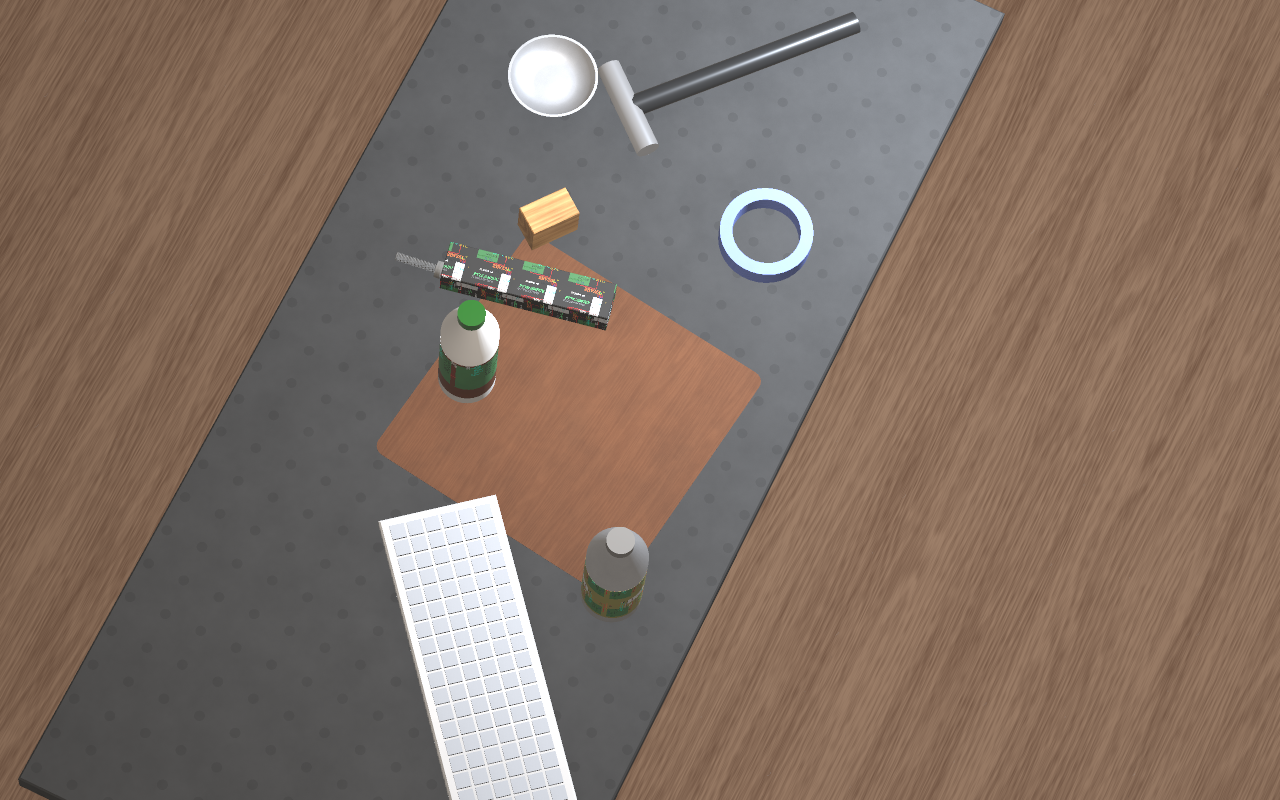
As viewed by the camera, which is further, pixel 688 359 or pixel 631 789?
pixel 631 789

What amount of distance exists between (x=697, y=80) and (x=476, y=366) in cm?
46.0

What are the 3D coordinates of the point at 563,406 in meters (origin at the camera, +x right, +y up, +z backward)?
(-0.083, -0.007, -5.023)

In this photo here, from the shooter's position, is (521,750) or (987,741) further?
(987,741)

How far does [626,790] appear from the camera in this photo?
571.8 centimetres

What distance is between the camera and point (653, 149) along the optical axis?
5.129 metres

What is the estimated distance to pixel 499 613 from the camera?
193.57 inches

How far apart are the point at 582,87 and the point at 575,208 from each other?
17.0 centimetres

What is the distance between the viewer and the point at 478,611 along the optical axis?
491.6 centimetres

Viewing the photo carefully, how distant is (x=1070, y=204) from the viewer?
603.8cm

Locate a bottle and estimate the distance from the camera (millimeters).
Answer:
(614, 574), 4815 millimeters

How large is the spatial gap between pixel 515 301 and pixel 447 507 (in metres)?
0.249

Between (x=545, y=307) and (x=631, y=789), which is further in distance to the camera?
(x=631, y=789)

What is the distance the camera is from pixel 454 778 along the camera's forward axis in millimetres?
4849

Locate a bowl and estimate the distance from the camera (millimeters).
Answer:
(553, 75), 5158 millimeters

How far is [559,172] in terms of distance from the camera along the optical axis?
512.1cm

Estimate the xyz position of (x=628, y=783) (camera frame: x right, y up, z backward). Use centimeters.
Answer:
(-1.4, -47.6, -572.1)

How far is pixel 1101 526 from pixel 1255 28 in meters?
0.745

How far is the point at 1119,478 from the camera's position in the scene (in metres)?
5.906
